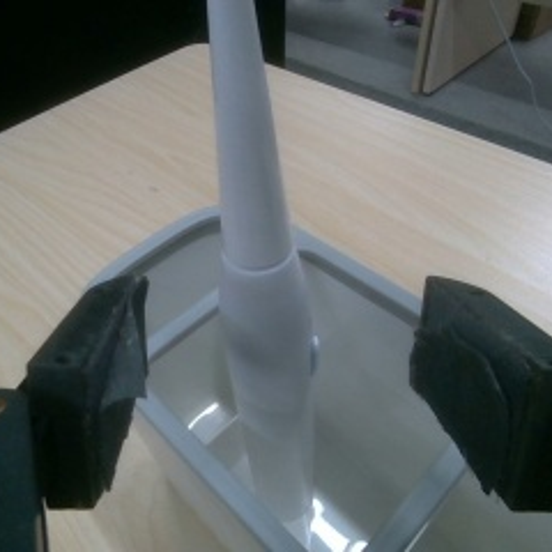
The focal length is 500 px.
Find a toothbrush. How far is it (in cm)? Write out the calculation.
Position in the image: (265, 313)
Edge pixels: (221, 277), (301, 266)
Size in the image = √((301 - 221)² + (277 - 266)²) = 81 px
Actual size ≈ 1.8 cm
Distance = focal length · actual size / size in the image = 500 · 1.8 / 81 = 11.1 cm
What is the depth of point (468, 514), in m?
0.206
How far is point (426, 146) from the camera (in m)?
0.382
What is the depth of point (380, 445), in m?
0.202
